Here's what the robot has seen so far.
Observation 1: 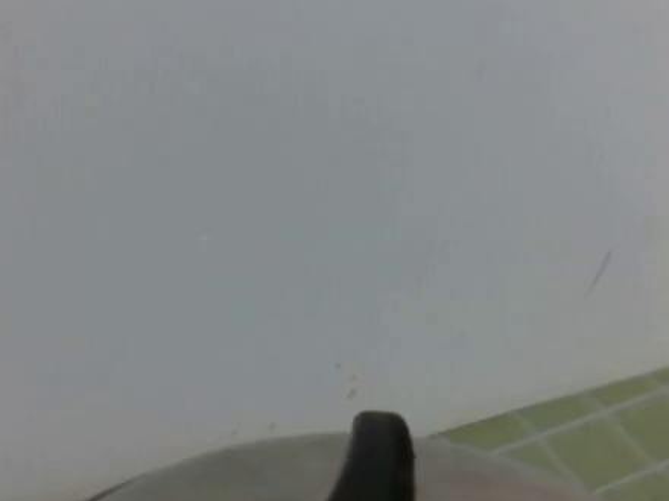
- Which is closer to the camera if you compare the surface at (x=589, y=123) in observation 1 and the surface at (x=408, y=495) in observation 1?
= surface at (x=408, y=495) in observation 1
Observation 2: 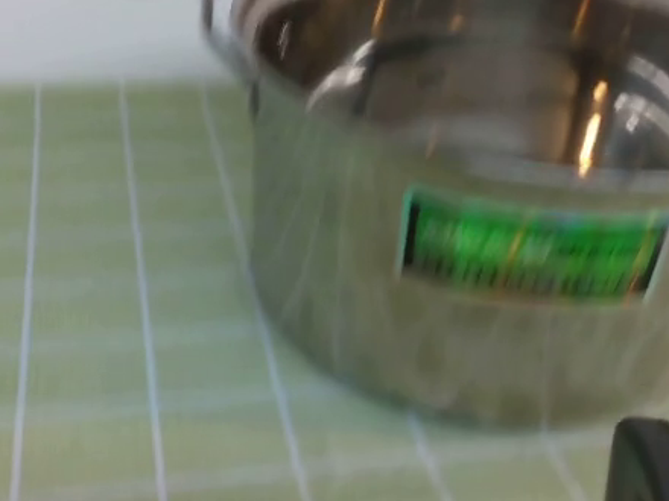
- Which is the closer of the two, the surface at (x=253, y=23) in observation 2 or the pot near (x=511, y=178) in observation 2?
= pot near (x=511, y=178) in observation 2
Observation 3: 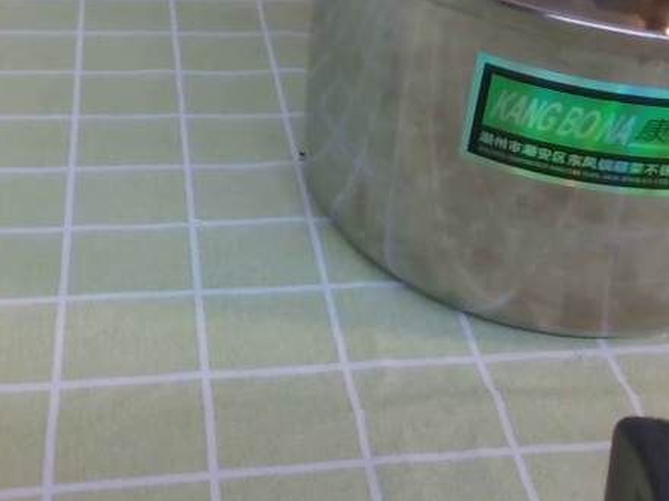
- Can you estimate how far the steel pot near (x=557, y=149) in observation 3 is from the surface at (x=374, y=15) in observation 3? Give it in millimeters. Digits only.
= 76
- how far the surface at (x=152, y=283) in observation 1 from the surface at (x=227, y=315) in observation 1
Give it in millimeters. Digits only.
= 45
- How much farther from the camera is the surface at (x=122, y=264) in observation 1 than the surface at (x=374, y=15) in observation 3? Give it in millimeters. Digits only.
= 62
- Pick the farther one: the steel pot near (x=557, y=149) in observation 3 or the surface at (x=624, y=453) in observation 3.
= steel pot near (x=557, y=149) in observation 3
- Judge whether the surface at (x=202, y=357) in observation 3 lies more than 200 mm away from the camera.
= Yes
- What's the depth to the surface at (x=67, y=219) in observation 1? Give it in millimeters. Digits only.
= 347
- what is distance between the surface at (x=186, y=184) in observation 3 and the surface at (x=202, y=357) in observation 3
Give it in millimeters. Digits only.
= 109
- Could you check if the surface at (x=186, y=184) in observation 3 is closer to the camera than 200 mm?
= No
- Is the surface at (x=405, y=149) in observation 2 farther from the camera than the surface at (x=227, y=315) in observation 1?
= No
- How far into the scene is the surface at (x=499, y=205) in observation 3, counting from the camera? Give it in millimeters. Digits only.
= 321
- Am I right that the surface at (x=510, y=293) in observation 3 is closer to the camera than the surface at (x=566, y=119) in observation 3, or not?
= No
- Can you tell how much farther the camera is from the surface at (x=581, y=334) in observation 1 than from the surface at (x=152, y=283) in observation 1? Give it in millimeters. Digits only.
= 147
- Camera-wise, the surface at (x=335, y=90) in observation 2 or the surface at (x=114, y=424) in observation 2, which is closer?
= surface at (x=114, y=424) in observation 2
